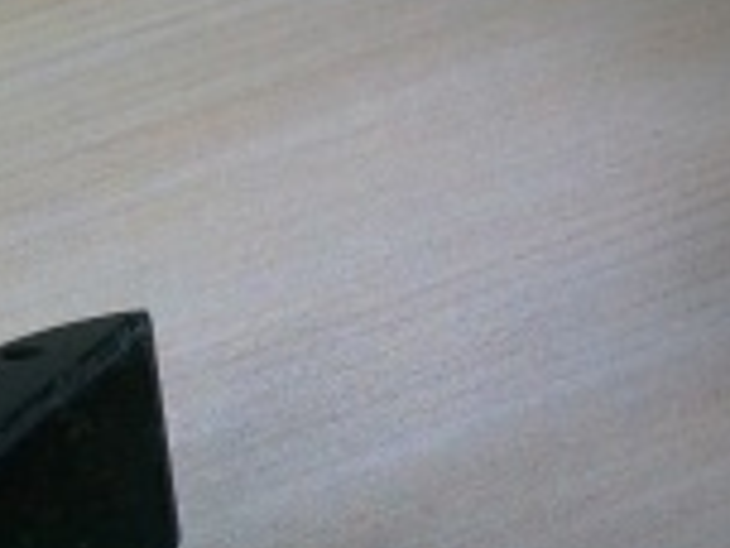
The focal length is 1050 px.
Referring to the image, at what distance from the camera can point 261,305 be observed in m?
0.129

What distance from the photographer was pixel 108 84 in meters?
0.148

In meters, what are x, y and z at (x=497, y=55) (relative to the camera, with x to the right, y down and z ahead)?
(0.018, -0.029, 0.140)

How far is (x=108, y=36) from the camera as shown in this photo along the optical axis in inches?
5.98

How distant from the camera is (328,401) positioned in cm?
12.2

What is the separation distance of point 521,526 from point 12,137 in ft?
0.271

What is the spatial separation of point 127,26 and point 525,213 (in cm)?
6.1

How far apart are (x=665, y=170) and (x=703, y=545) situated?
48 millimetres

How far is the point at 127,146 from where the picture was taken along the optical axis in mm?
143

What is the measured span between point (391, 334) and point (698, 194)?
0.041 m

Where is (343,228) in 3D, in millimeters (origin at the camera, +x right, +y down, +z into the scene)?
(-2, -5, 132)

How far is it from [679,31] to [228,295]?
68 mm

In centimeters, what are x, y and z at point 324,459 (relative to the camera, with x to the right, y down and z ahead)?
(-0.4, 2.1, 11.9)

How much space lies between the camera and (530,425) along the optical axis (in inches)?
4.56

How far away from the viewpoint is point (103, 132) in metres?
0.145

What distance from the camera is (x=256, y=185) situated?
0.450 ft

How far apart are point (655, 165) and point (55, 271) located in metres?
0.074

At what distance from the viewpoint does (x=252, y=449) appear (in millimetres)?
121
